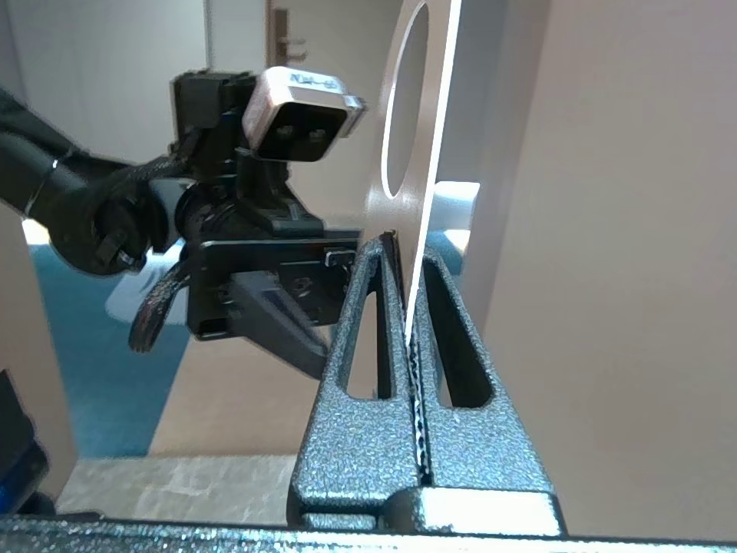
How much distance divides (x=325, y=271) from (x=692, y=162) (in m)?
0.29

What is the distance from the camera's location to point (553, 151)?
2.042 feet

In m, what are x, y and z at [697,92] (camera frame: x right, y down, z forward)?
(0.234, -0.131, 0.360)

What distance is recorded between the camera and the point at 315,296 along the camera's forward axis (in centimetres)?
24.8

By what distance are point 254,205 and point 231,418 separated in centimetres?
104.9

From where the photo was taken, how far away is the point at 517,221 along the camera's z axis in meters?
0.75

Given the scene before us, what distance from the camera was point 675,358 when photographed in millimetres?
367

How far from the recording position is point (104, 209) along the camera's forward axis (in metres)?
0.27

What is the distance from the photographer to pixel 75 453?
1055 mm

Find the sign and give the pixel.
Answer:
(428, 153)

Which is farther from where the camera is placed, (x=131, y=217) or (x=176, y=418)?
(x=176, y=418)

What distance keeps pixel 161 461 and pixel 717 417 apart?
40.98 inches

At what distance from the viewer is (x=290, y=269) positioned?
24.2 centimetres

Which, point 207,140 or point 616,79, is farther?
point 616,79

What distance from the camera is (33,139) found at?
0.28m

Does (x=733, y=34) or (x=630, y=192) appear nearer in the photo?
(x=733, y=34)

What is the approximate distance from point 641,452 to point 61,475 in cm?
107.1

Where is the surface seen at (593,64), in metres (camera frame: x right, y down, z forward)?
(0.234, -0.222, 0.525)
